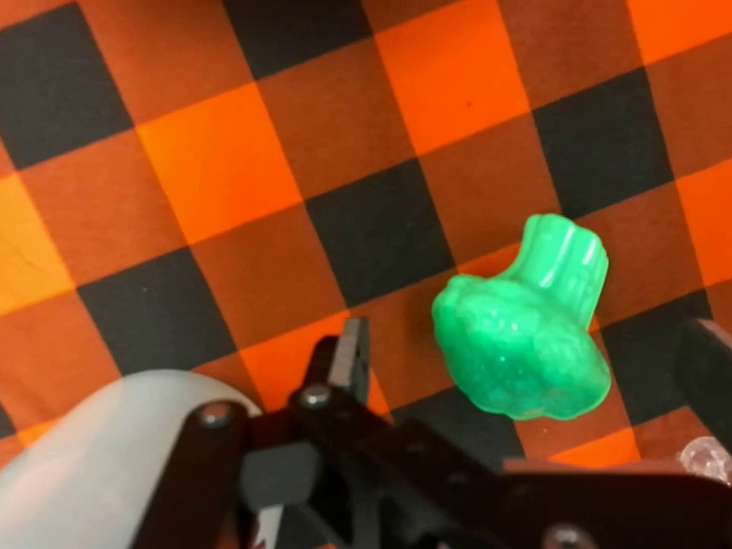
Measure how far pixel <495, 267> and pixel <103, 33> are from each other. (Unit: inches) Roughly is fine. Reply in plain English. Measured in 3D, the distance from pixel <495, 267> to pixel <103, 33> is 6 in.
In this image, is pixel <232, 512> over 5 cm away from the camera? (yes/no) Yes.
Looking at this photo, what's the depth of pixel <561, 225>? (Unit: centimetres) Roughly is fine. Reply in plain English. Measured from the camera, pixel <561, 225> is 17 cm away.
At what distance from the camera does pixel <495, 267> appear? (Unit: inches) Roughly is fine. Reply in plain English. Along the camera's viewing axis, pixel <495, 267> is 7 in out.
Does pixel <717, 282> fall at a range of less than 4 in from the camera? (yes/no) No.
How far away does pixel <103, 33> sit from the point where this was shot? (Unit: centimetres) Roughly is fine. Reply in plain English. Measured from the camera, pixel <103, 33> is 18 cm away.
